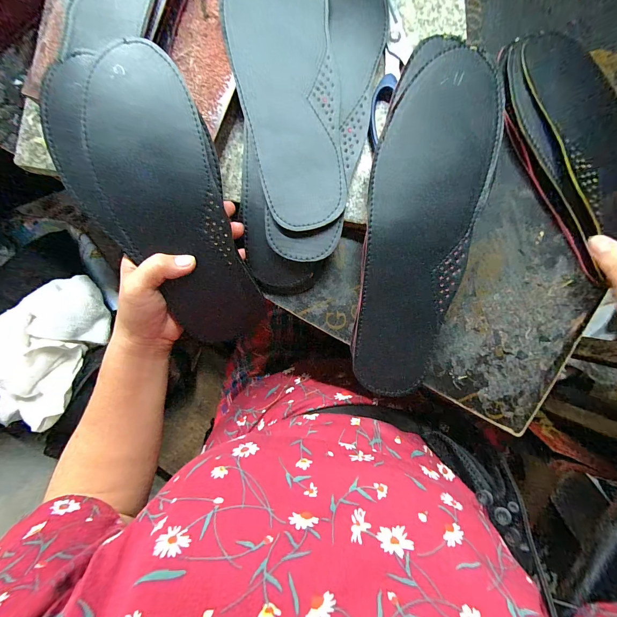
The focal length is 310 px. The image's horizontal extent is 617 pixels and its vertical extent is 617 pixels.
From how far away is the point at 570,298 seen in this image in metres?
0.279

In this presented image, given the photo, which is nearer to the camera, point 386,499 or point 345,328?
point 386,499

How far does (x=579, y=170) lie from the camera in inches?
10.08

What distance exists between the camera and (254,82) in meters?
0.257

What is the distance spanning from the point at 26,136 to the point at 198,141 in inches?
7.73

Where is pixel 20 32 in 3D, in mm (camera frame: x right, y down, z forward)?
(-294, -281, 311)

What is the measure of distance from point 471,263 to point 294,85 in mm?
222

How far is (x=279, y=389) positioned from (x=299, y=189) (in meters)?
0.243

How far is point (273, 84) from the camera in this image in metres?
0.259

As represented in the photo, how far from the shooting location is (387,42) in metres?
0.267

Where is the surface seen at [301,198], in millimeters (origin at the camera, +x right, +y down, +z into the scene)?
(-6, -94, 261)

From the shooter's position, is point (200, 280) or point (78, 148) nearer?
point (78, 148)

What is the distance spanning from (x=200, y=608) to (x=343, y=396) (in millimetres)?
232

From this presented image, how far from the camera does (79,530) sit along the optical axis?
21.1 cm

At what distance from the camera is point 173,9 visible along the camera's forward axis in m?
0.259

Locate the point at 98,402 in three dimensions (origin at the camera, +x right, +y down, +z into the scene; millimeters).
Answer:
(-195, 87, 284)

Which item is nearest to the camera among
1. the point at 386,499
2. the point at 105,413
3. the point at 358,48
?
the point at 386,499

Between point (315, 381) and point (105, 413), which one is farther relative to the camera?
point (315, 381)

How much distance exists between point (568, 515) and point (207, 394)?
80.1 centimetres

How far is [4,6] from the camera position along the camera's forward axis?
0.970 feet

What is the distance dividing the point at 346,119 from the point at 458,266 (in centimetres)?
15.8

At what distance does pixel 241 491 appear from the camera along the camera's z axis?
216 millimetres

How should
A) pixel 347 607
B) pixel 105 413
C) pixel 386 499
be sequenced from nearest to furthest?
1. pixel 347 607
2. pixel 386 499
3. pixel 105 413
